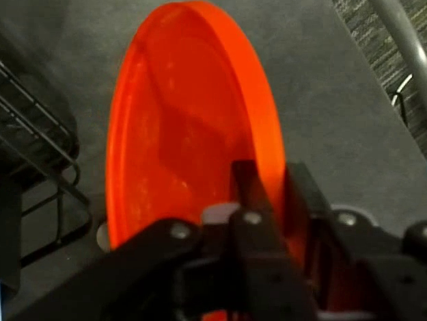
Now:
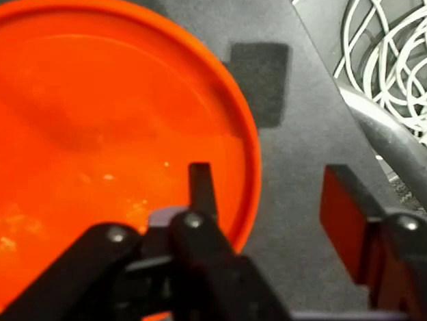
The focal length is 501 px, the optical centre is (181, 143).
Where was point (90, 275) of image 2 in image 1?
on the gripper
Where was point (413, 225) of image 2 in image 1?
on the gripper
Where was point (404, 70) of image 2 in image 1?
out of view
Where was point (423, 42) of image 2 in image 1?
out of view
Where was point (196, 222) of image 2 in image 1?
on the gripper
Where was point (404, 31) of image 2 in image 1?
out of view
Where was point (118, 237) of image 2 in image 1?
on the gripper
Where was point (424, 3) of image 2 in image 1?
out of view
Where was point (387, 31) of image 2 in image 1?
out of view
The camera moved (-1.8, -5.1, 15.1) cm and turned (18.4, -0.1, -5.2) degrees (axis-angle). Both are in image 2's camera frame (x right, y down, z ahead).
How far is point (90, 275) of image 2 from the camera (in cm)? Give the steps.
Match in image 1: it moves with the camera, so can't triangulate
Depth by eye ≈ 10.1 cm
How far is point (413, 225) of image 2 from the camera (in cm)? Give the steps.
Match in image 1: it moves with the camera, so can't triangulate
Depth by eye ≈ 12.4 cm
